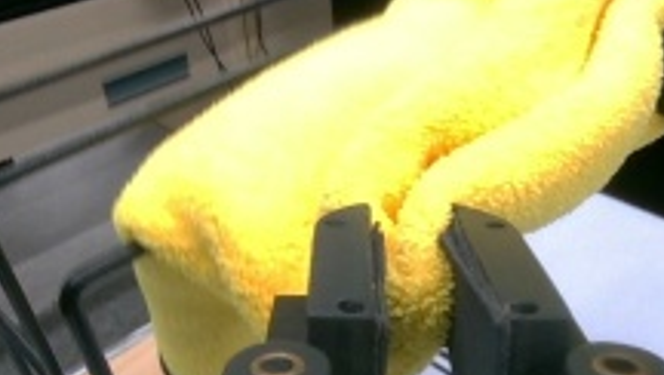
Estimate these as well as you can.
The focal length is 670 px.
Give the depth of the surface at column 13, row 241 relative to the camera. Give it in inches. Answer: About 65.4 in
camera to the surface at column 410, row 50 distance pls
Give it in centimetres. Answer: About 15.2 cm
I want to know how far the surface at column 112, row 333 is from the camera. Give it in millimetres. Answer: About 1364 mm
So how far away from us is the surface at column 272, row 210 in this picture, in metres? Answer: About 0.110 m
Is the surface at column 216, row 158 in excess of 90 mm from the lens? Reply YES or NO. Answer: YES
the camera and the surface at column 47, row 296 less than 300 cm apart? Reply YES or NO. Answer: YES
